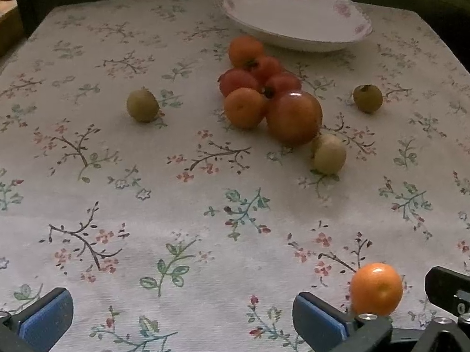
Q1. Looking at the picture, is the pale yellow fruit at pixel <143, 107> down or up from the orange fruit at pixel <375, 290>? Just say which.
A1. up

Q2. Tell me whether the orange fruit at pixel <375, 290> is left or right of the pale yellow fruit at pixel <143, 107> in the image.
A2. right

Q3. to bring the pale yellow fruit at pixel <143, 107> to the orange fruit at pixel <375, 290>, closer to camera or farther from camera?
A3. closer

